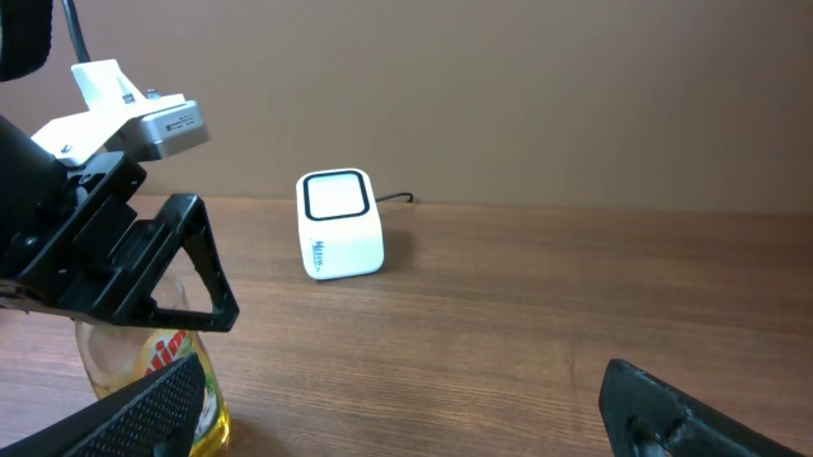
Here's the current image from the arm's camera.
Q1. If the arm was aimed at the bottle at pixel <140, 353> but stopped at the scanner, on which side of its target did it miss, left or right? Format: JSON
A1. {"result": "right"}

Q2. The gripper is over the scanner and must go to the bottle at pixel <140, 353>. Which way across the image should it move, left or right? Format: JSON
A2. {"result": "left"}

Q3. Suppose a cable pulls the scanner and the bottle at pixel <140, 353> toward the lens at the same speed. Does the scanner arrive first? Format: JSON
A3. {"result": "no"}

Q4. Counting pixel rows from the top of the image, which of the bottle at pixel <140, 353> or the scanner has the higher row index? Format: JSON
A4. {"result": "the bottle"}

Q5. Were both items moved onto the same ray from the camera without changing their distances, which would be the occluder, the scanner or the bottle at pixel <140, 353>? Format: JSON
A5. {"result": "the bottle"}

